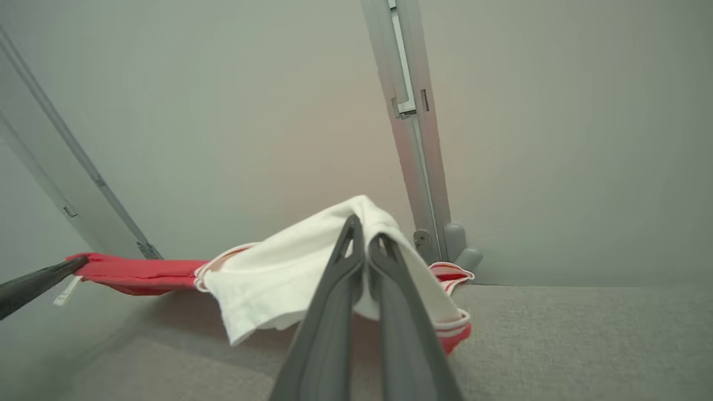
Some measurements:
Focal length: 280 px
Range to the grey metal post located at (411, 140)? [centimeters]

It's about 42.5 centimeters away.

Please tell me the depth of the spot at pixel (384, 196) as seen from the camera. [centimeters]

About 48.9 centimeters from the camera.

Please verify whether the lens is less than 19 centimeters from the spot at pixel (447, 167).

no

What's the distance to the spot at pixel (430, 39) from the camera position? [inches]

The depth is 13.6 inches.

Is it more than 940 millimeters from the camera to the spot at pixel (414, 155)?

no

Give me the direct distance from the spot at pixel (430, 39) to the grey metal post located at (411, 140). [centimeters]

Best guess: 13.8 centimeters.

